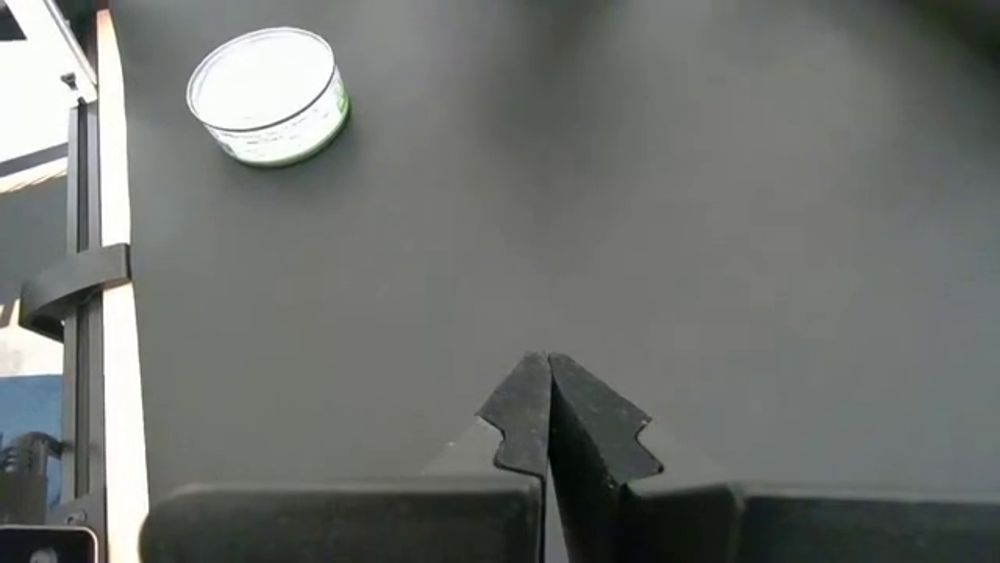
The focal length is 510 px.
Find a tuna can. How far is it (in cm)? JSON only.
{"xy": [269, 102], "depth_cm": 28.1}
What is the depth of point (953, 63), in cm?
30.1
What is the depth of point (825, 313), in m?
0.23
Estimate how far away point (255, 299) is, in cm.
25.8
